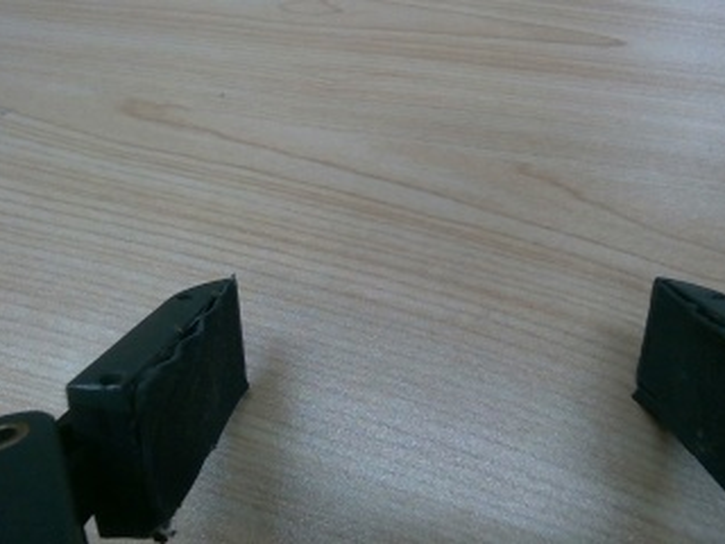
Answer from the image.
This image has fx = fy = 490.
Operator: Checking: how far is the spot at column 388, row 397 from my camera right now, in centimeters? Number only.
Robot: 10.1
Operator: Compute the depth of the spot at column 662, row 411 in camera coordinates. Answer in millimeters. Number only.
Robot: 86
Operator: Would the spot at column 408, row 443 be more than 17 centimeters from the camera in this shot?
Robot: No
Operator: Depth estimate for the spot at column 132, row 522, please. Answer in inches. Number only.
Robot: 2.5
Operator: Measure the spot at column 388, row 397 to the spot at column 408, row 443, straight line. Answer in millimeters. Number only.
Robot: 10
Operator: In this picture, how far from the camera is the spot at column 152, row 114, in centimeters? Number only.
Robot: 14.9
